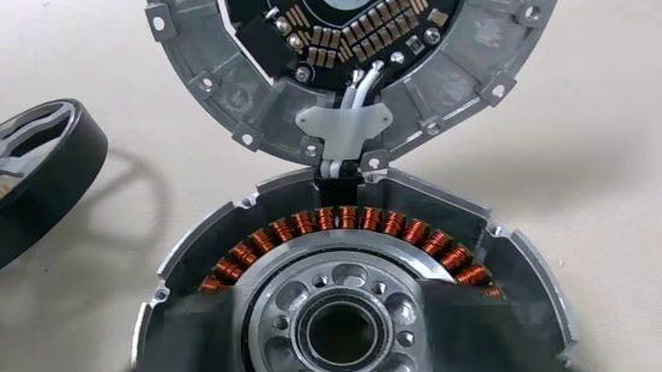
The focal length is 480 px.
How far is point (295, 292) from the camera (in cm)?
10.7
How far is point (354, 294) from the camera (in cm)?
10.3
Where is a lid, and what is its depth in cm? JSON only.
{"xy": [333, 60], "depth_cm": 11.4}
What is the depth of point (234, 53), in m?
0.113
